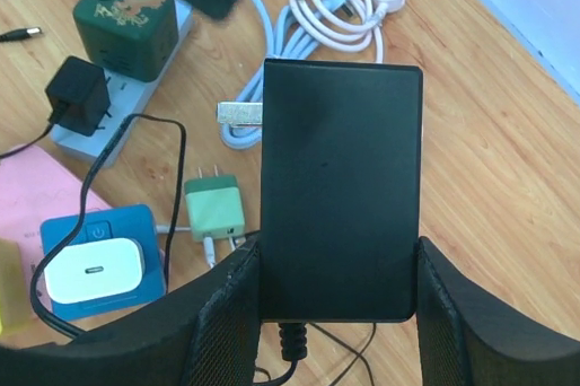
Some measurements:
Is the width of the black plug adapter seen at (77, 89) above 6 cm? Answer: no
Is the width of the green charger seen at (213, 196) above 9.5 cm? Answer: no
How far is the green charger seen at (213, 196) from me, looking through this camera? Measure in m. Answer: 0.378 m
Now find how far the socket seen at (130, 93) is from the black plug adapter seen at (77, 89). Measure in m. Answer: 0.064 m
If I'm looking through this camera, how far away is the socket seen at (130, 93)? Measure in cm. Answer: 39.2 cm
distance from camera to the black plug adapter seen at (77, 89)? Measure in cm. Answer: 33.0 cm
